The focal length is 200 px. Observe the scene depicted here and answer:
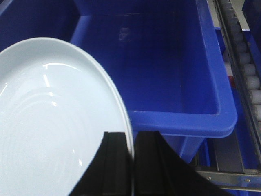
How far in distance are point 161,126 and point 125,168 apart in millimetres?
111

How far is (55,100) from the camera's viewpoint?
162 millimetres

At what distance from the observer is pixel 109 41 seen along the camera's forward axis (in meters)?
0.552

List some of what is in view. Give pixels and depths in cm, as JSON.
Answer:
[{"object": "blue bin", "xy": [220, 118], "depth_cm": 18.9}, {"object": "plate", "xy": [53, 123], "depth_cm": 16.0}]

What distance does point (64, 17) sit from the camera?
1.848ft

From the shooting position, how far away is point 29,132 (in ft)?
0.548

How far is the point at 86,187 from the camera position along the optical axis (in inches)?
2.88

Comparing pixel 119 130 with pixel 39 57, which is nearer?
pixel 119 130

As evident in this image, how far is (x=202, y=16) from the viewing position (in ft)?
0.962

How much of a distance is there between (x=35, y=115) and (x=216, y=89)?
17.2cm

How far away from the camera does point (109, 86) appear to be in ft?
0.436

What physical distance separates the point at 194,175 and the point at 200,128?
0.387ft

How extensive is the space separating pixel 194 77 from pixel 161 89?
0.126 m

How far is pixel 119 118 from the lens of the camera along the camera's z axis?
5.33 inches

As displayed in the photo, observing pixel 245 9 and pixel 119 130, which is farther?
pixel 245 9

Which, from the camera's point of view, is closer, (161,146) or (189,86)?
(161,146)

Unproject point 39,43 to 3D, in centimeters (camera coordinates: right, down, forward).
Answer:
(-7.3, -3.8, 16.4)

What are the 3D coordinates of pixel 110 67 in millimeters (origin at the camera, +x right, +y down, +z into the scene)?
(-48, -58, 487)
